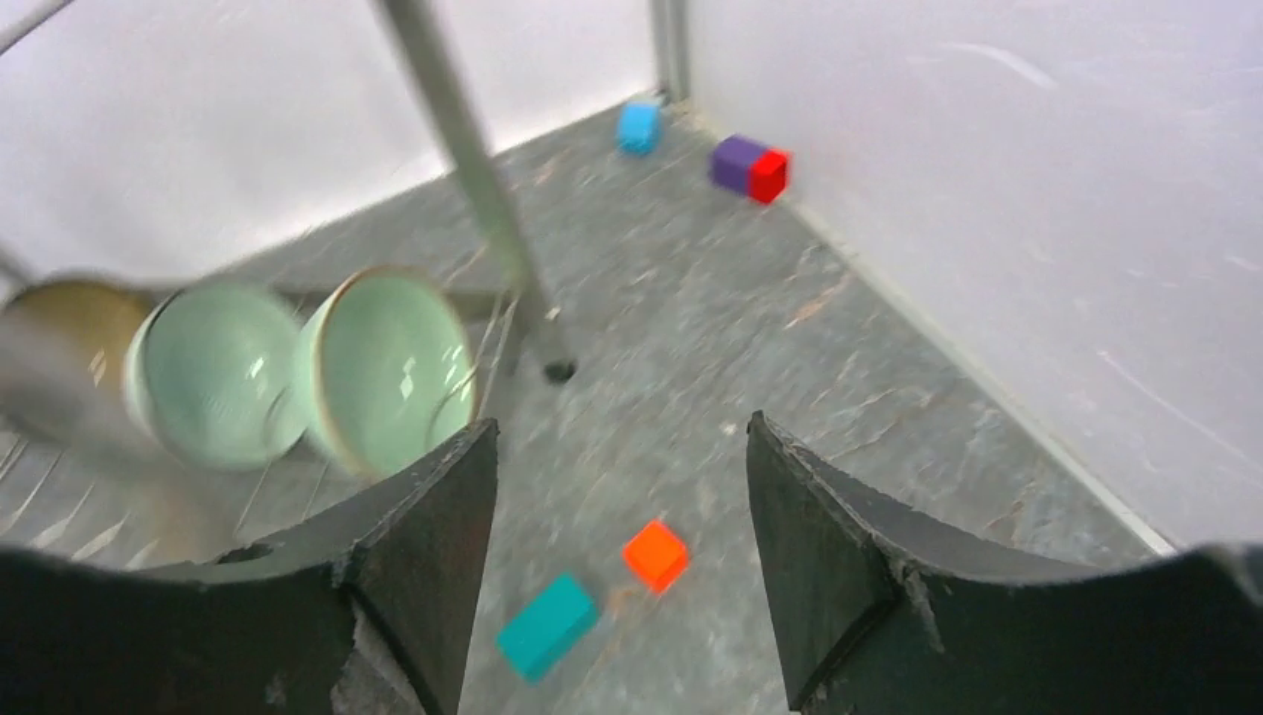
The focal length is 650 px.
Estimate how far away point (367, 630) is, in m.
0.074
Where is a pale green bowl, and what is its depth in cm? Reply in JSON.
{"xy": [383, 361], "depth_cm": 36.2}
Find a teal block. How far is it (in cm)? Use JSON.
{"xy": [541, 633], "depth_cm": 32.9}
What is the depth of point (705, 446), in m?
0.408
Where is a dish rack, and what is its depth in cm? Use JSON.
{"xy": [124, 513], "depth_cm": 43.2}
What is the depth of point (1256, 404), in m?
0.300
